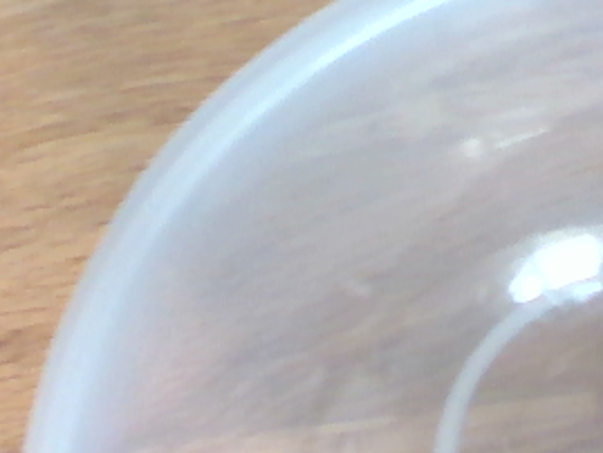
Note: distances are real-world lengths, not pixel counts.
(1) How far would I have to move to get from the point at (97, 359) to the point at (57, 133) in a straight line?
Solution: about 4.3cm
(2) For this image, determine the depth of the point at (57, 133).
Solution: about 25.4cm
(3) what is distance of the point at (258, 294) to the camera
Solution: about 24.6cm
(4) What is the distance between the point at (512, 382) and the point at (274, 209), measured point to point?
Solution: about 5.2cm
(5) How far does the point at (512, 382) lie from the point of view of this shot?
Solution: about 23.8cm
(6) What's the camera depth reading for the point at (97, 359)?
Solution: about 25.2cm
